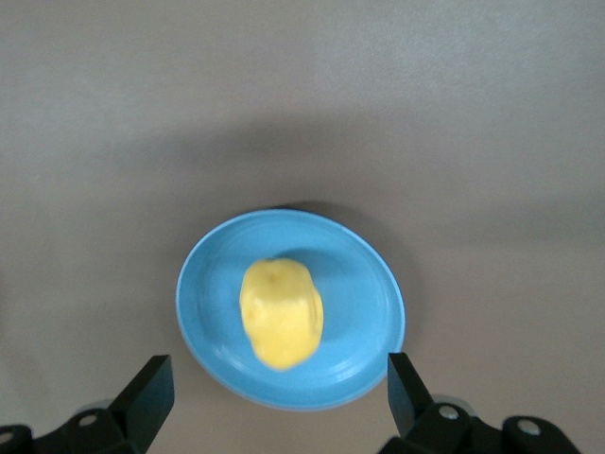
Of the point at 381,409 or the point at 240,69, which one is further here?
the point at 381,409

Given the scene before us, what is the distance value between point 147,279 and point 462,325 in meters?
0.299

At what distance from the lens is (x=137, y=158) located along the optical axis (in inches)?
12.39

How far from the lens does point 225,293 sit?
338 millimetres

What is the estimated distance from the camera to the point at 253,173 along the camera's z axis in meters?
0.304

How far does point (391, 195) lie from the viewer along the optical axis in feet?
0.962

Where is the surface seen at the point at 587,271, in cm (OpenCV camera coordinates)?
(22.7, 3.5, 29.1)

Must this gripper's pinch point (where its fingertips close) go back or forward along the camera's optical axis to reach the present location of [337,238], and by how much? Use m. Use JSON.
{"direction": "forward", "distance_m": 0.141}

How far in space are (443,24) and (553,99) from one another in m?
0.093

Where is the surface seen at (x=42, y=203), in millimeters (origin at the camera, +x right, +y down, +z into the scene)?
(-251, -24, 345)

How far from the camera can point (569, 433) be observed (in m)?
0.346

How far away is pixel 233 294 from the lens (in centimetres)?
33.8

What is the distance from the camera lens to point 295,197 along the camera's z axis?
30.6 cm

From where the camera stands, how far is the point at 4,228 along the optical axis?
14.24 inches

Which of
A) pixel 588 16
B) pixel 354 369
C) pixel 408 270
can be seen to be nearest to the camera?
pixel 588 16

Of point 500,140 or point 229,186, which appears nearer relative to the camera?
point 500,140

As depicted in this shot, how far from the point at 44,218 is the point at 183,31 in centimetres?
22.5

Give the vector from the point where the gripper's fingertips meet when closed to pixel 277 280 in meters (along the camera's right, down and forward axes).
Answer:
(-0.011, -0.018, 0.128)

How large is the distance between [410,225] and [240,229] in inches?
5.62

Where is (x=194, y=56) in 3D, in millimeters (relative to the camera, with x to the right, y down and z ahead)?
(-85, -132, 279)

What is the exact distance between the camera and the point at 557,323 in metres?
0.310

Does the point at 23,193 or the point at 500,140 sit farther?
the point at 23,193

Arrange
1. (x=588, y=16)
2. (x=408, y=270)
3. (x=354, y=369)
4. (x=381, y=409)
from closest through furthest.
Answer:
(x=588, y=16) < (x=408, y=270) < (x=354, y=369) < (x=381, y=409)

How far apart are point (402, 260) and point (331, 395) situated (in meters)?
0.149

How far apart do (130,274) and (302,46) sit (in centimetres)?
26.3

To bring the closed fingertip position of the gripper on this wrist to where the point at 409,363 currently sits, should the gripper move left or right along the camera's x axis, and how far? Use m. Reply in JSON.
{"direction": "right", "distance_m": 0.051}

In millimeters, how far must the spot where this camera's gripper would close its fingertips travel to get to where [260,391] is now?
223
